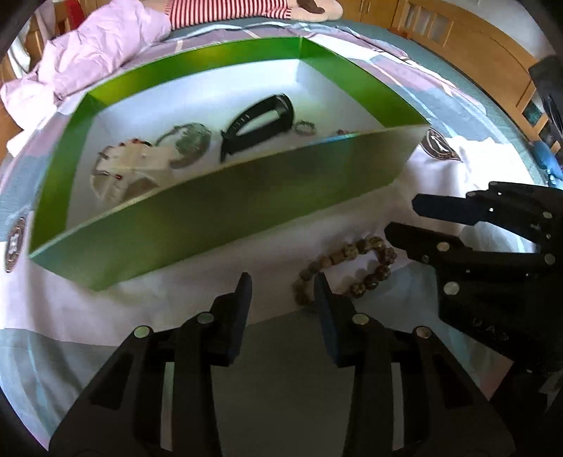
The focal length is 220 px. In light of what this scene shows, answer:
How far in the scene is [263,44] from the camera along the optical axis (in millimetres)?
189

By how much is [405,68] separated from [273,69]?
0.34 metres

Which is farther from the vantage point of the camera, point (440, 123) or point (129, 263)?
point (440, 123)

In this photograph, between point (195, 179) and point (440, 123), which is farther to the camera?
point (440, 123)

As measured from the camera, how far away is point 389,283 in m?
0.13

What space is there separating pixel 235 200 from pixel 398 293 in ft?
0.41

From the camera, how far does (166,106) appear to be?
202 millimetres

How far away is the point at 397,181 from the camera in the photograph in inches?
7.01

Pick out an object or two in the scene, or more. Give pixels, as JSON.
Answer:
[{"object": "brown bead bracelet", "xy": [346, 269]}]

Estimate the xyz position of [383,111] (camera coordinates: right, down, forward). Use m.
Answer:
(0.088, -0.097, 0.155)

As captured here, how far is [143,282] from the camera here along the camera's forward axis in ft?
0.39

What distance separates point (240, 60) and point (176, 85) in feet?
0.26

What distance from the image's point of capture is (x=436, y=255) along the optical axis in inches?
3.35

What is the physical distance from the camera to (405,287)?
0.13 metres

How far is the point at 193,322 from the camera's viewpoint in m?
0.07

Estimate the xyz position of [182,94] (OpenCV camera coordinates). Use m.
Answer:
(-0.116, -0.151, 0.200)

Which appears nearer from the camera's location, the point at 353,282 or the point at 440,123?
the point at 353,282

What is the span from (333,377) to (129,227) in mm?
138
